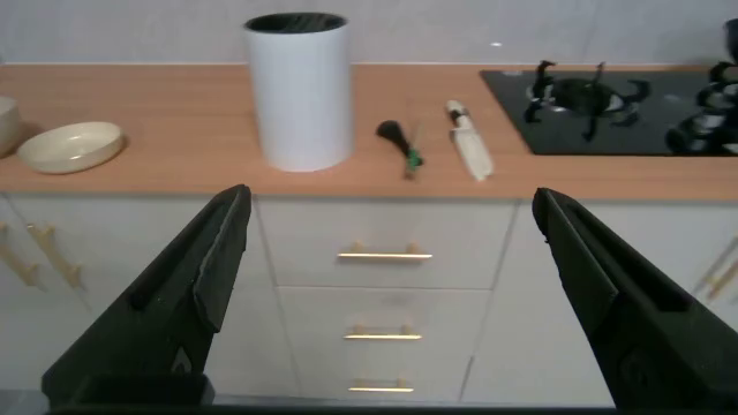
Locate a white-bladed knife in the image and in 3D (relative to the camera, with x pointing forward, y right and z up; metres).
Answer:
[468,140], at (0.602, 0.161, 0.109)

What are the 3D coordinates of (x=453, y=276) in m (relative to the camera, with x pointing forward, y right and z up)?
(0.646, 0.147, -0.117)

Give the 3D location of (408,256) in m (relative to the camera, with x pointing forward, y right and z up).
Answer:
(0.599, 0.065, -0.077)

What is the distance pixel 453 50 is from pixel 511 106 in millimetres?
298

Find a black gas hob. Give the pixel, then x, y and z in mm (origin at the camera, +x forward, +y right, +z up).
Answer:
(611,104), at (718, 468, 199)

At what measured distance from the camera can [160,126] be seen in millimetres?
674

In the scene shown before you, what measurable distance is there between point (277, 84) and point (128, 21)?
75.5 centimetres

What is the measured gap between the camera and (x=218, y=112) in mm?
724

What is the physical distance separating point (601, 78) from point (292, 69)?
2.424ft

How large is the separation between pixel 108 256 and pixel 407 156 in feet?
1.776

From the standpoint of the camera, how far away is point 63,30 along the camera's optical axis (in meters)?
0.968

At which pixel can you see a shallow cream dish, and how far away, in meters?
[69, 145], 0.613 meters

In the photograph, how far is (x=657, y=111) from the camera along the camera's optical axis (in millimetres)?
718

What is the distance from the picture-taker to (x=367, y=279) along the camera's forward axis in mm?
655

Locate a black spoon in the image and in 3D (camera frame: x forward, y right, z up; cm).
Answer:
(394, 134), at (60.9, 4.4, 11.9)

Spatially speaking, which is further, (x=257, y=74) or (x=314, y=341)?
(x=314, y=341)

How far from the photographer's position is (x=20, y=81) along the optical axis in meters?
0.902

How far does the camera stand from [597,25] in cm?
90.6

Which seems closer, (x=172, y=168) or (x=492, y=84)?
(x=172, y=168)

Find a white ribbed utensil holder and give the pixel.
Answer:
(300, 88)

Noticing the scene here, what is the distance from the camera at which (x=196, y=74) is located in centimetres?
92.5
